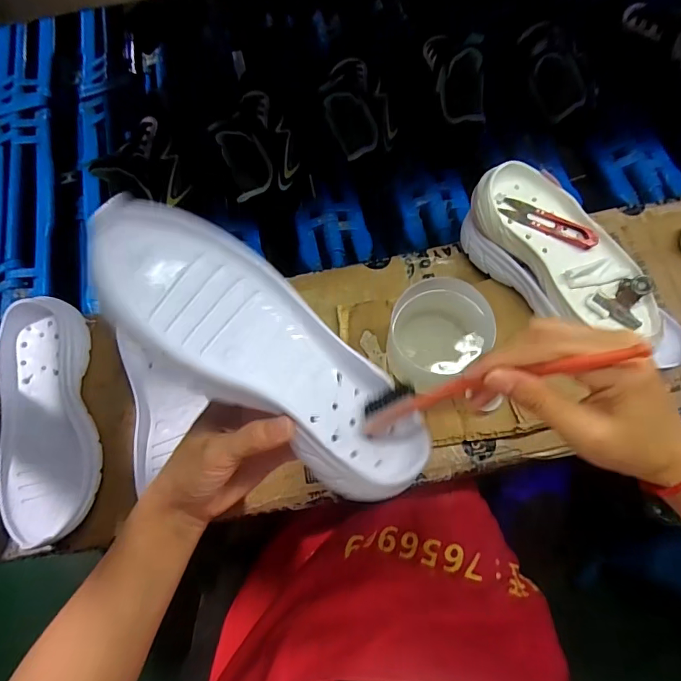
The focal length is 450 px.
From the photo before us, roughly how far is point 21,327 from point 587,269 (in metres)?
0.59

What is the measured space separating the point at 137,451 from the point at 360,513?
24.3 cm

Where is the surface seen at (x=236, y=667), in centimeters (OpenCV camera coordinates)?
(-9.8, 30.9, 42.3)

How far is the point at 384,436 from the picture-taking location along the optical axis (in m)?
0.33

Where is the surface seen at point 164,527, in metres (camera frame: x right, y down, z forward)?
(-0.119, 0.127, 0.304)

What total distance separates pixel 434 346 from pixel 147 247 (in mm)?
291

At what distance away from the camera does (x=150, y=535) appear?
0.997ft

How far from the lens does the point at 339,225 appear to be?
22.84 inches

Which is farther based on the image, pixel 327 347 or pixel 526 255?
pixel 526 255

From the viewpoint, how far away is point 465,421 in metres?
0.45

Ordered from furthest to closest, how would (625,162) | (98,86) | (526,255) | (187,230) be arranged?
(98,86), (625,162), (526,255), (187,230)

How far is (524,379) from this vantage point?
0.24m

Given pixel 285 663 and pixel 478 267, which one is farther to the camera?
pixel 478 267

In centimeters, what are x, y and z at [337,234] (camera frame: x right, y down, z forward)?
(-0.4, -13.6, 57.4)

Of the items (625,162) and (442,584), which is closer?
(442,584)

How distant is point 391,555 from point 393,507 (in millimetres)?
48

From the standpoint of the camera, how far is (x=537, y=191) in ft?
1.51

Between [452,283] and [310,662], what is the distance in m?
0.35

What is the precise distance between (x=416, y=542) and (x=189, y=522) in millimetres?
262

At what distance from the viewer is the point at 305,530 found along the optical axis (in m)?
0.51

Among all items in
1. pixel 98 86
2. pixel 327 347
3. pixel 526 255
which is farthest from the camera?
pixel 98 86

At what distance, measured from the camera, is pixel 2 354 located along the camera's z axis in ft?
1.51

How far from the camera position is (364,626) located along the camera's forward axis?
0.41m
